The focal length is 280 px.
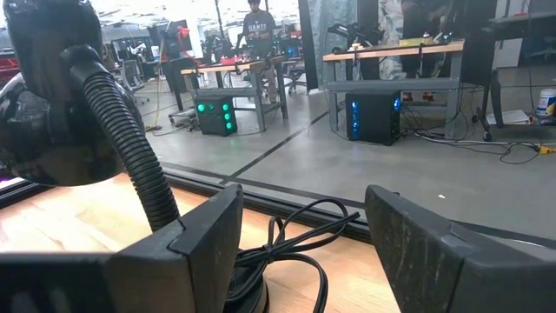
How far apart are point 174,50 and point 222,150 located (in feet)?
5.170

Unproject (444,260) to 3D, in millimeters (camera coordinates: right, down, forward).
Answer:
(37, 23, 63)

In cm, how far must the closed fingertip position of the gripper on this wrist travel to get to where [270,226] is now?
25.5

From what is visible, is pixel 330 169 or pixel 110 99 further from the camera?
pixel 330 169

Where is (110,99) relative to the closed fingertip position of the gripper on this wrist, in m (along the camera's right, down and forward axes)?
(-0.126, -0.059, 0.084)

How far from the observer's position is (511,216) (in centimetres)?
139.3

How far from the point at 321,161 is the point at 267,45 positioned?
1485 millimetres

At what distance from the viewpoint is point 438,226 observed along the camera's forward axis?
2.80 inches

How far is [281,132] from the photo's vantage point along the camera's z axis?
10.031 ft

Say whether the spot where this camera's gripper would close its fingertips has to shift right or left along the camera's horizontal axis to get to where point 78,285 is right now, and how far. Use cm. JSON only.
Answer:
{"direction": "left", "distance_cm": 3.5}

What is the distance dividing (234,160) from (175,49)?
1.825 m

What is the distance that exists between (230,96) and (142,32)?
1.608 meters

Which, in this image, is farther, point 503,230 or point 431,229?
point 503,230

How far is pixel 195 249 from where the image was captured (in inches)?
2.40

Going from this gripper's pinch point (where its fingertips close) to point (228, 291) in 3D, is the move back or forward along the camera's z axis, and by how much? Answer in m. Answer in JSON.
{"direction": "forward", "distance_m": 0.151}

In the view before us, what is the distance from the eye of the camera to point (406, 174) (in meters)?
1.915

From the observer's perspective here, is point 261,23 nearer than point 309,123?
Yes

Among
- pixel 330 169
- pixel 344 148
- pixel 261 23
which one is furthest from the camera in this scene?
pixel 261 23

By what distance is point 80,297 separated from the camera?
34 mm

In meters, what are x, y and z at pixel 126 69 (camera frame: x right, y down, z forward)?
(-1.963, -1.132, 3.608)

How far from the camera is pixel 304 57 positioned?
3.714 metres

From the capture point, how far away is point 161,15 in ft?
11.237

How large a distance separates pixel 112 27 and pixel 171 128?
141.8cm

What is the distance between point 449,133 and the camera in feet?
7.974

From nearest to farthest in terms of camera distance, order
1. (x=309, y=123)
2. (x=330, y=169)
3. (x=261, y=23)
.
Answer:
(x=330, y=169) < (x=261, y=23) < (x=309, y=123)

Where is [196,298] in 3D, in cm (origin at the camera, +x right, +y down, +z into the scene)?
(-1.9, 3.2, 6.4)

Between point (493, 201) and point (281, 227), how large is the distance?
5.446ft
